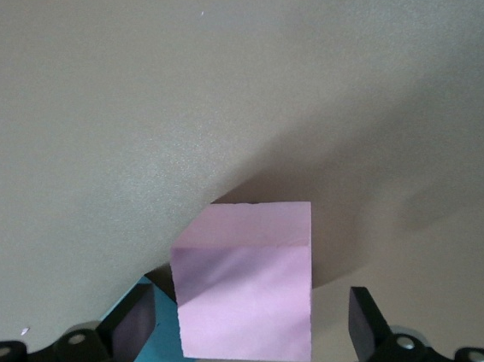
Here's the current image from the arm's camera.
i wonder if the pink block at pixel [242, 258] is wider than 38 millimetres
yes

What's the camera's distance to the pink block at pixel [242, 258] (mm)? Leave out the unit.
142

